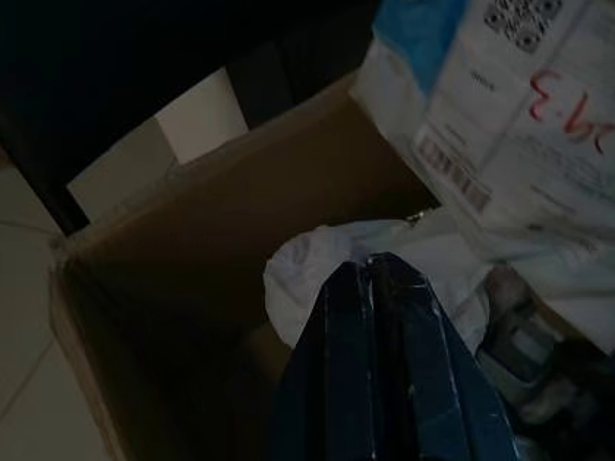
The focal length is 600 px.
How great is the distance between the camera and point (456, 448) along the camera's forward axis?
0.219ft

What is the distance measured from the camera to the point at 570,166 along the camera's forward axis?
0.23m

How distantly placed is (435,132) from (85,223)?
0.30m

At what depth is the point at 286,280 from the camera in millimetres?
385

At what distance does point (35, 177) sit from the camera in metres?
0.44

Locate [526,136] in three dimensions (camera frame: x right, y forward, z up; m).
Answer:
(0.087, 0.234, 0.037)

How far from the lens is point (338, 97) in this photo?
401 mm

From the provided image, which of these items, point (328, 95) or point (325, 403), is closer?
point (325, 403)

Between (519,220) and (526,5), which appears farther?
(519,220)

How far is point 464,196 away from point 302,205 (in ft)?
0.57

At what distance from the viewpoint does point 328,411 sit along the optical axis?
0.07 m

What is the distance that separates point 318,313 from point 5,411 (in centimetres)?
102.0

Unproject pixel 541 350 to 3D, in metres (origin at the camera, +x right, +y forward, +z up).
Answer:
(0.146, 0.372, -0.074)

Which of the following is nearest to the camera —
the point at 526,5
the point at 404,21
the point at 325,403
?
the point at 325,403

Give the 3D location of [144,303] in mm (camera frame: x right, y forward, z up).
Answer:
(-113, 427, -51)

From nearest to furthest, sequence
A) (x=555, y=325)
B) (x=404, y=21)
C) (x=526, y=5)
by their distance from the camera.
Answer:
(x=526, y=5), (x=404, y=21), (x=555, y=325)

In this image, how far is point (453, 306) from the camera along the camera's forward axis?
0.36 meters

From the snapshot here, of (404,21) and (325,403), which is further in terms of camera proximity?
(404,21)

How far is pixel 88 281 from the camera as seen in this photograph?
0.39 meters

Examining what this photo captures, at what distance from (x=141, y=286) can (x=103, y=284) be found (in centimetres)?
2.7

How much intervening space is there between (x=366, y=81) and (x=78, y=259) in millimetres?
210

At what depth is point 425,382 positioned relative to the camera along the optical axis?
0.238 ft

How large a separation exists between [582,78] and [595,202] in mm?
54
